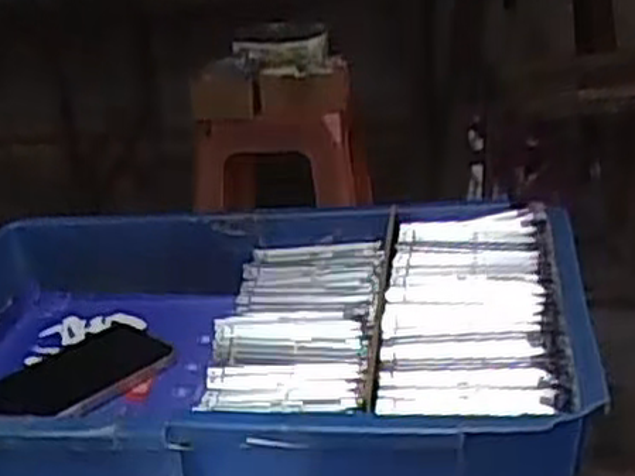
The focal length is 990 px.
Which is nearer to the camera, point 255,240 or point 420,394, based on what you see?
point 420,394

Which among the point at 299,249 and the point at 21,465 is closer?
the point at 21,465

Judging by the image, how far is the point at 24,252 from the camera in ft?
2.442

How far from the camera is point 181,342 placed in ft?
2.307

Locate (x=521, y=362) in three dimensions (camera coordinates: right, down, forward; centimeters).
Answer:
(10.9, 6.8, 54.0)

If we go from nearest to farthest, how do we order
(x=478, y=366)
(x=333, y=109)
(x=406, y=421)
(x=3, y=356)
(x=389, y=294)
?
1. (x=406, y=421)
2. (x=478, y=366)
3. (x=389, y=294)
4. (x=3, y=356)
5. (x=333, y=109)

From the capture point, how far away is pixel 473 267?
24.90 inches

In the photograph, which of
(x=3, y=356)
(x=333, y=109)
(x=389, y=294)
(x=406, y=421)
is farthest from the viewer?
(x=333, y=109)

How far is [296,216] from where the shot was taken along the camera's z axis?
719 mm

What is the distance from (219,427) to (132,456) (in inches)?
2.05

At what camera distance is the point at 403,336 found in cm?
56.9

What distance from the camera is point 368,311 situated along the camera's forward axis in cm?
63.0

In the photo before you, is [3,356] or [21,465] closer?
[21,465]

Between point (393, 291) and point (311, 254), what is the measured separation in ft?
0.375

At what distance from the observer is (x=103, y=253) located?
2.453 feet

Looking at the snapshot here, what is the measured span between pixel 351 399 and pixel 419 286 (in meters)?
0.090

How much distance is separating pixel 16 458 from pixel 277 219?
0.281m

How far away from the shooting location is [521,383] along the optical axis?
52.6cm

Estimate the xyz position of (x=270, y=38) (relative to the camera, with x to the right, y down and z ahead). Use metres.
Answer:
(-0.082, -0.332, 1.725)

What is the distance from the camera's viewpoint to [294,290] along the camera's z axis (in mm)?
670

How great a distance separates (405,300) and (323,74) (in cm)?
103.4

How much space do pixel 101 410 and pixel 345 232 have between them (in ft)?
0.700

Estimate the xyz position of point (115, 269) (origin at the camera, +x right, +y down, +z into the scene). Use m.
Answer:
(-0.156, 0.024, 0.757)
